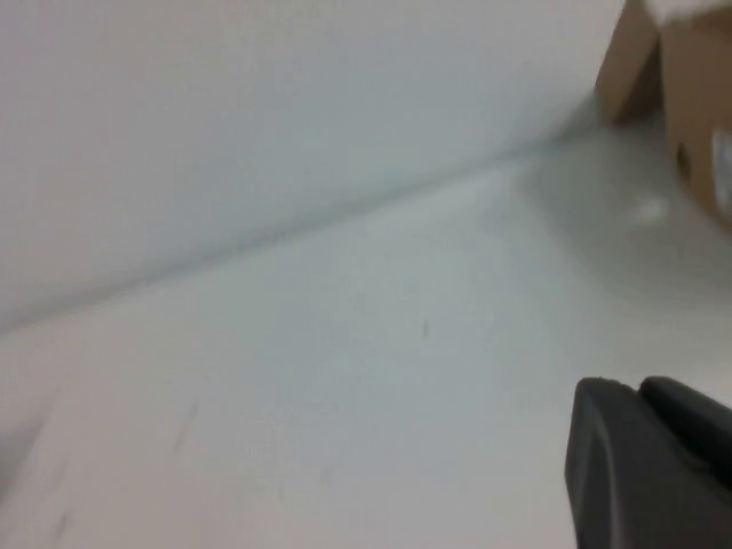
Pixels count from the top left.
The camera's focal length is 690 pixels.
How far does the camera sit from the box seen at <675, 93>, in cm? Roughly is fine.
It's 55 centimetres away.

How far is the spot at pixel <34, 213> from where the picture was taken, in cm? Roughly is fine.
Maybe 65 centimetres.

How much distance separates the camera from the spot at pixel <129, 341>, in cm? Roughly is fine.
65 centimetres.

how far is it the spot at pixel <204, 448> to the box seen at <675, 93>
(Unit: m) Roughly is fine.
Approximately 0.44 metres.

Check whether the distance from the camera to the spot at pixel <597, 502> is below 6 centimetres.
No

